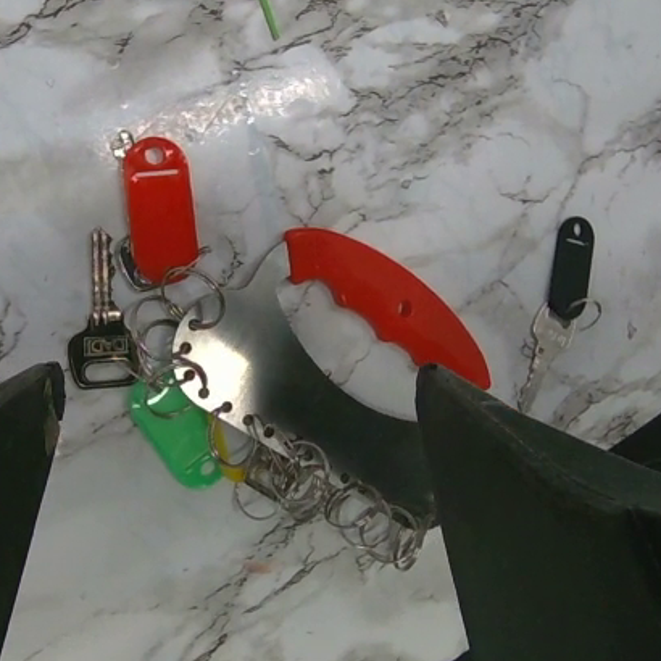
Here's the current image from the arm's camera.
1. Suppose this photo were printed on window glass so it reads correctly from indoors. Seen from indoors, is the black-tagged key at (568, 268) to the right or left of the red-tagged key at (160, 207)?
right
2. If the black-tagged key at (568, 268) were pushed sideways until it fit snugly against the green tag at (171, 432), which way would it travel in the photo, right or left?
left
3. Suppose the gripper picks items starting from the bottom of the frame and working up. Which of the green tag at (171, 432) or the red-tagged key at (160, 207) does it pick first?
the green tag
